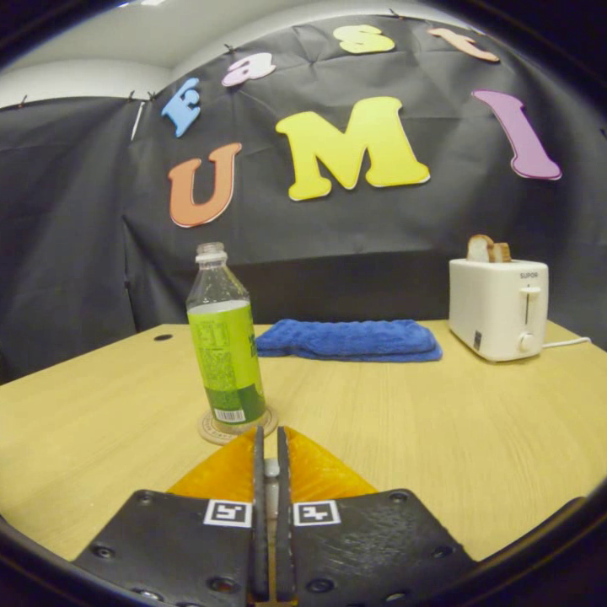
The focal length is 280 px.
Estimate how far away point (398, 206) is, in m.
0.507
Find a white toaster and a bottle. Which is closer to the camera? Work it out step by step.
White toaster: at (496, 317), depth ≈ 29.2 cm
Bottle: at (220, 304), depth ≈ 23.5 cm
Compare the depths: 23.5 < 29.2
Answer: bottle
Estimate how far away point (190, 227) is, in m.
0.847
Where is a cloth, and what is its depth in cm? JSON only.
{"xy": [373, 340], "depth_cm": 47.2}
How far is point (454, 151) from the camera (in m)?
0.372
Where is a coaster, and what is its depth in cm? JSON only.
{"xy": [220, 437], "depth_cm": 26.2}
